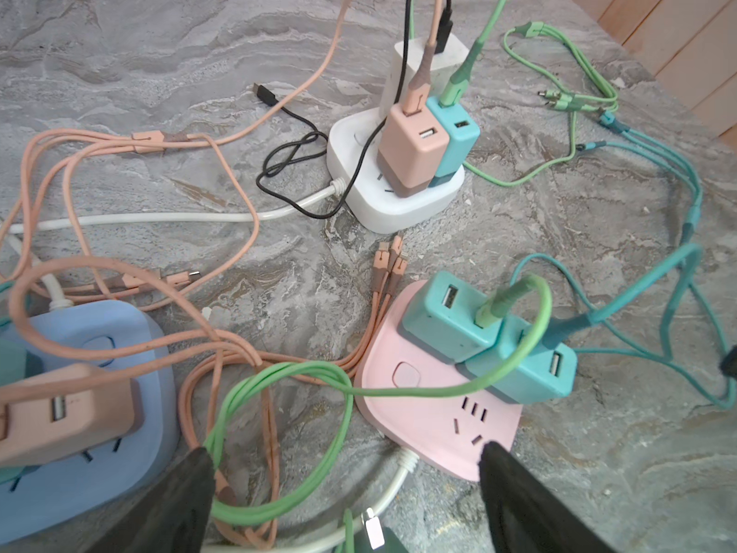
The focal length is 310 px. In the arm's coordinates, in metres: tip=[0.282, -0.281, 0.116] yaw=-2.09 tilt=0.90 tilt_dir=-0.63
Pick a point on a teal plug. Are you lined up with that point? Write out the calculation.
Teal plug: pixel (439, 325)
Where the gripper would land, going straight down: (324, 451)
Error right in the picture ≈ 0.055 m
Error up in the picture ≈ 0.055 m
Picture right, in the arm's axes = (cos(yaw), sin(yaw)) = (cos(-2.09), sin(-2.09)) = (-0.496, -0.868)
Picture up, in the arm's axes = (-sin(yaw), cos(yaw)) = (0.868, -0.496)
Move = error right × picture right + error up × picture up = 0.055 × (-0.496, -0.868) + 0.055 × (0.868, -0.496) = (0.020, -0.075) m
Goal = tip + move = (0.282, -0.281) + (0.020, -0.075) = (0.302, -0.356) m
Length of the move = √(0.020² + (-0.075)²) = 0.078 m
Lined up (within 0.02 m)? 0.078 ≥ 0.02, so no
